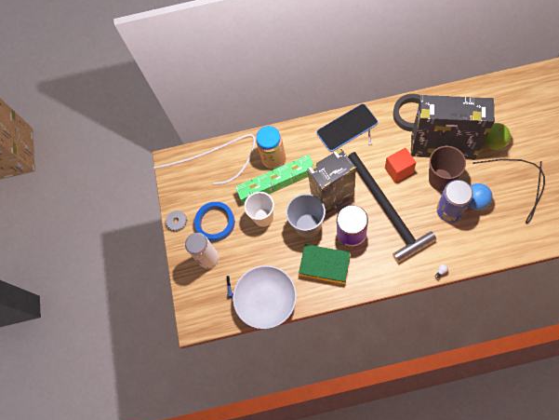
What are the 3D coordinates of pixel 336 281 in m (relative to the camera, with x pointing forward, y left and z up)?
(1.337, -0.137, -0.172)

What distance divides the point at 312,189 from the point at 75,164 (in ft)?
5.203

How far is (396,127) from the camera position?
1477 millimetres

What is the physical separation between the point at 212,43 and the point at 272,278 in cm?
73.0

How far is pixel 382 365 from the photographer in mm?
2126

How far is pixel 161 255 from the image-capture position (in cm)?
237.9

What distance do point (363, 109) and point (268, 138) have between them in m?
0.305

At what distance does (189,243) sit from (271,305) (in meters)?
0.248

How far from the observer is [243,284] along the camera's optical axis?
4.419 ft

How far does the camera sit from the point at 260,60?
1.749 m

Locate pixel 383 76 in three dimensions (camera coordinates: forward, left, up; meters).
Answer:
(1.976, -0.373, 0.476)

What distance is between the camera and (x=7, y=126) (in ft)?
7.960

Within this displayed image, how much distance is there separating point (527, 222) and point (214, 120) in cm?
113.7

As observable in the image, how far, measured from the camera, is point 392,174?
4.610ft

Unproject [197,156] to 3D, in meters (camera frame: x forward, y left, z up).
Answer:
(1.504, 0.219, 0.142)

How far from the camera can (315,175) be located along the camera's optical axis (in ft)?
4.134

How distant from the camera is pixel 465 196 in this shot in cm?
126.2

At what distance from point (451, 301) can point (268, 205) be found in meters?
1.117
